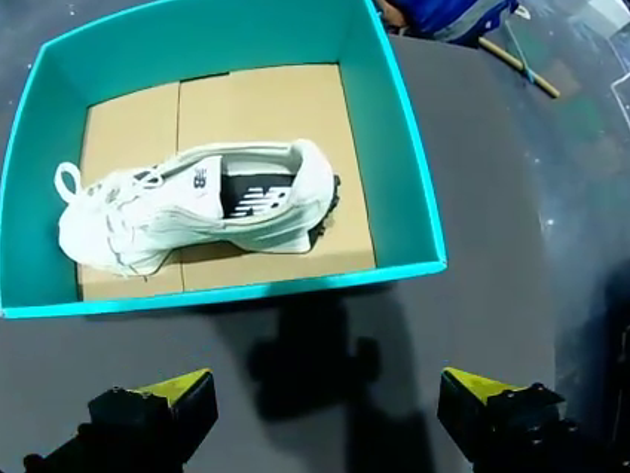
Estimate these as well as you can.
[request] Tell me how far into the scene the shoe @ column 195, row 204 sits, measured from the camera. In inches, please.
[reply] 8.9 in
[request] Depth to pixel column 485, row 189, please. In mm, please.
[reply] 383 mm
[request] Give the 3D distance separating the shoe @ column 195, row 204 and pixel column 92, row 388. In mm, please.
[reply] 274 mm
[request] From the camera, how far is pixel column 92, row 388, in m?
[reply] 0.276 m
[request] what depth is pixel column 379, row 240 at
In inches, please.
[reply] 12.5 in
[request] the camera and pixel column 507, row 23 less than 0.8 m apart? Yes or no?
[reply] no
